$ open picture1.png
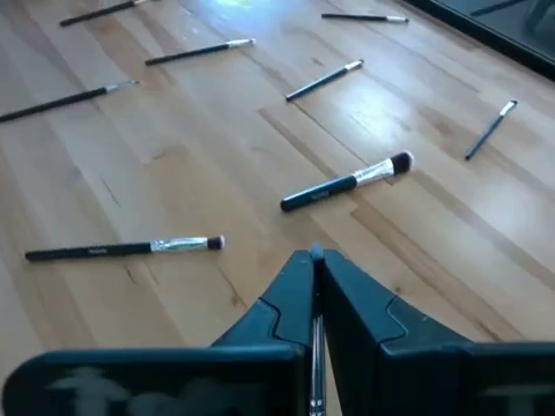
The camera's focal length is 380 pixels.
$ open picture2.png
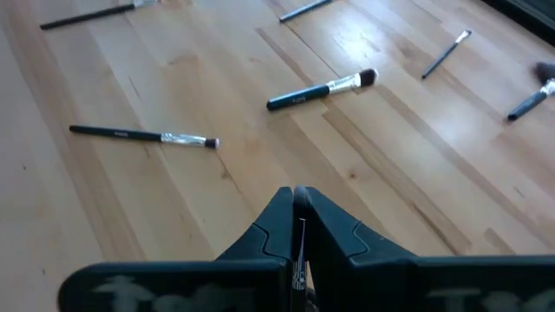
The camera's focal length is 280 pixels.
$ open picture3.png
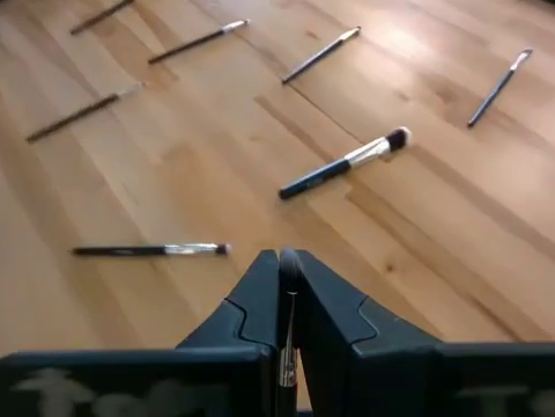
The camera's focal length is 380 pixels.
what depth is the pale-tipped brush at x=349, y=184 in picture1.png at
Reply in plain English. The depth of the pale-tipped brush at x=349, y=184 in picture1.png is 33.6 cm.
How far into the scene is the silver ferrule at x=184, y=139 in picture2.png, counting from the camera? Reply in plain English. The silver ferrule at x=184, y=139 in picture2.png sits 26.8 cm from the camera.
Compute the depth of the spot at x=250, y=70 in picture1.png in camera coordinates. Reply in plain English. The distance from the camera to the spot at x=250, y=70 in picture1.png comes out to 44.5 cm.
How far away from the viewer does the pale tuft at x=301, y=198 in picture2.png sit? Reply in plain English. In camera coordinates, the pale tuft at x=301, y=198 in picture2.png has a depth of 9.9 cm.
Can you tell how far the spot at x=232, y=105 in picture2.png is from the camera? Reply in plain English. The z-distance from the camera to the spot at x=232, y=105 in picture2.png is 30.0 cm.
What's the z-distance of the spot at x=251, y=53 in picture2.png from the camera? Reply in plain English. The range from the camera to the spot at x=251, y=53 in picture2.png is 34.4 cm.
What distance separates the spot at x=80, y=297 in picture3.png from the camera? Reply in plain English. The spot at x=80, y=297 in picture3.png appears at a camera distance of 29.6 cm.
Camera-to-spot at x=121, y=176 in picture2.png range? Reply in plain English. The range from the camera to the spot at x=121, y=176 in picture2.png is 24.4 cm.
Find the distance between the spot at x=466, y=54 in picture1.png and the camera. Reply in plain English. The distance between the lens and the spot at x=466, y=54 in picture1.png is 53.2 cm.
